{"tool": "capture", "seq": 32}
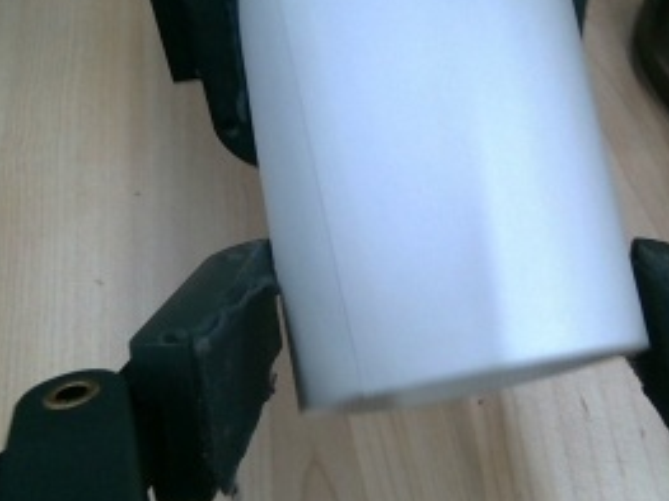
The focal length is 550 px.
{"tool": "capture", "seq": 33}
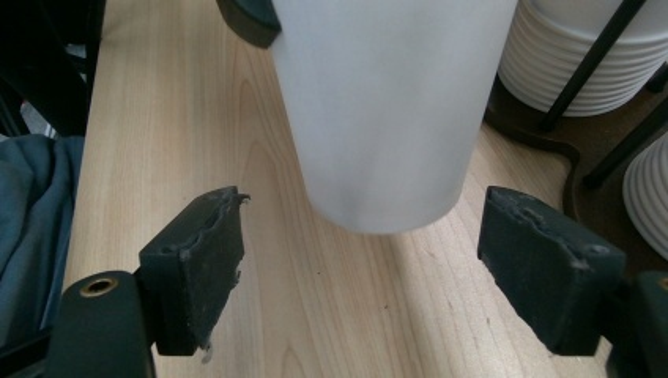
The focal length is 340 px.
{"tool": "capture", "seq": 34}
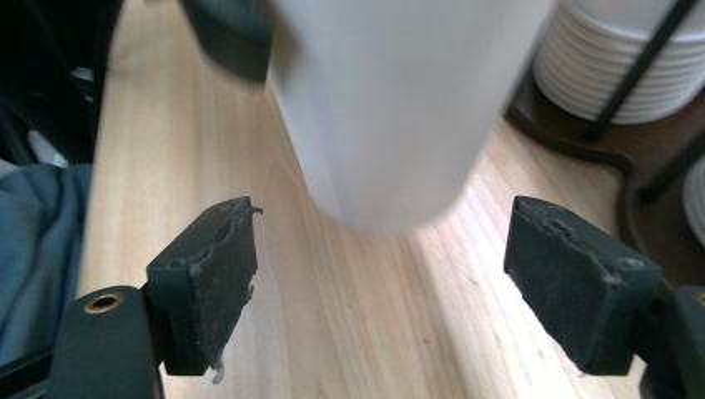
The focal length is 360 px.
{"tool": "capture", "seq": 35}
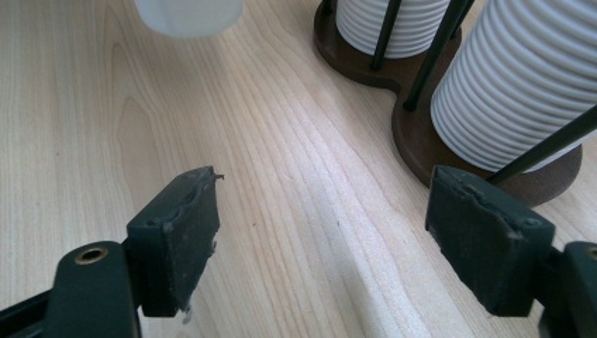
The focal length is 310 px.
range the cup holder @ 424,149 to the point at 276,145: 0.088 m
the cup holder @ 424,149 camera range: 0.177 m
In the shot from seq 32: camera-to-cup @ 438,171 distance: 0.072 m
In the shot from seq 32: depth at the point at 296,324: 0.082 m
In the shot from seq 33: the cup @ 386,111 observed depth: 0.093 m
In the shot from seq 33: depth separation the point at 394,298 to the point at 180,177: 0.054 m
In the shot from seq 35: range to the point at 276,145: 0.194 m
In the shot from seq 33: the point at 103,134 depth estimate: 0.251 m
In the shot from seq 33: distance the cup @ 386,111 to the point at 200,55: 0.237 m
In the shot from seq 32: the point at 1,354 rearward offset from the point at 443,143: 0.120 m
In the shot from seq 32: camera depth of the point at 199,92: 0.220 m
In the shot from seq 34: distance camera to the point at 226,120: 0.248 m
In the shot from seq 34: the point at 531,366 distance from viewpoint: 0.147 m
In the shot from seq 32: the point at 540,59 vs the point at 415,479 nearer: The point at 540,59
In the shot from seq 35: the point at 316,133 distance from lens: 0.197 m
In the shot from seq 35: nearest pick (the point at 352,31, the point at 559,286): The point at 559,286
